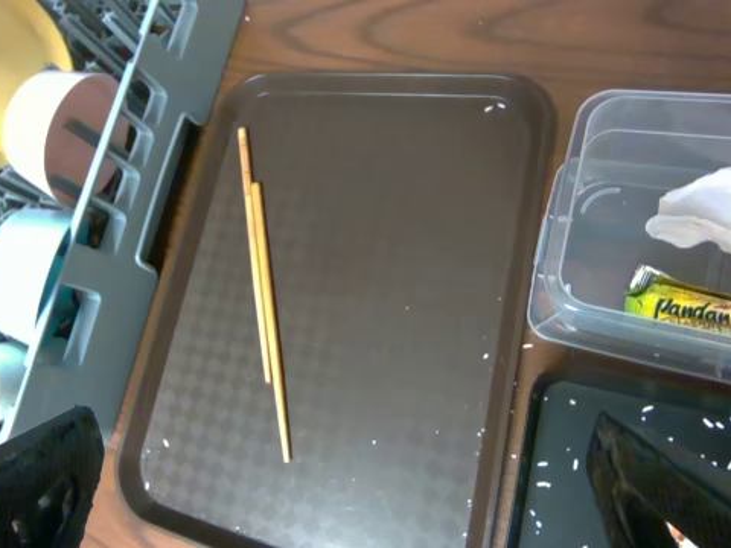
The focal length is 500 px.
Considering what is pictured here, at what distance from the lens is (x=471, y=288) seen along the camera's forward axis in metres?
0.376

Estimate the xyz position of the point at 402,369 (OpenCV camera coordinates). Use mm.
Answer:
(27, 71, 374)

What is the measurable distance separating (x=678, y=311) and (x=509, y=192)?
139 mm

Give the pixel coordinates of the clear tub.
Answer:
(587, 229)

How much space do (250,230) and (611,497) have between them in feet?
1.274

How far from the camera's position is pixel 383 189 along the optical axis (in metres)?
0.415

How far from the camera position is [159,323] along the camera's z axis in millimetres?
435

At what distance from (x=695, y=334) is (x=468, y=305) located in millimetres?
142

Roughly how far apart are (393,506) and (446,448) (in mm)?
56

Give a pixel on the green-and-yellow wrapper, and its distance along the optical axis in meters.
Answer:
[724, 311], 0.321 meters

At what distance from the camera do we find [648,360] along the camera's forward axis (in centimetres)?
33.4

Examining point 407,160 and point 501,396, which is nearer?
point 501,396

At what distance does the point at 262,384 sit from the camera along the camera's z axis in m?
0.399

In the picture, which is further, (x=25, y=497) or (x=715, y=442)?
(x=715, y=442)

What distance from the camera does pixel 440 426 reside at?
14.02 inches

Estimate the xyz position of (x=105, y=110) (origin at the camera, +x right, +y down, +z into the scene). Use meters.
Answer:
(-0.223, -0.141, 0.410)

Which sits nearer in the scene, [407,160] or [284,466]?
[284,466]

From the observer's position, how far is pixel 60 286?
1.162 ft

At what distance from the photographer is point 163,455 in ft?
1.327
